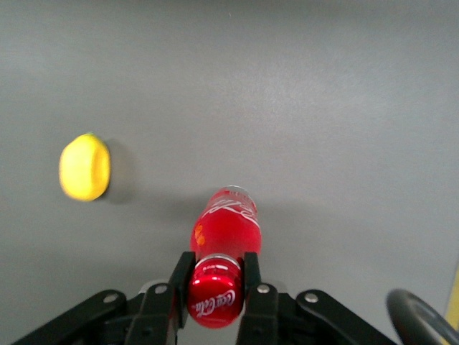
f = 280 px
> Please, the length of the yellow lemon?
3.2 inches
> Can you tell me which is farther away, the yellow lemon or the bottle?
the yellow lemon
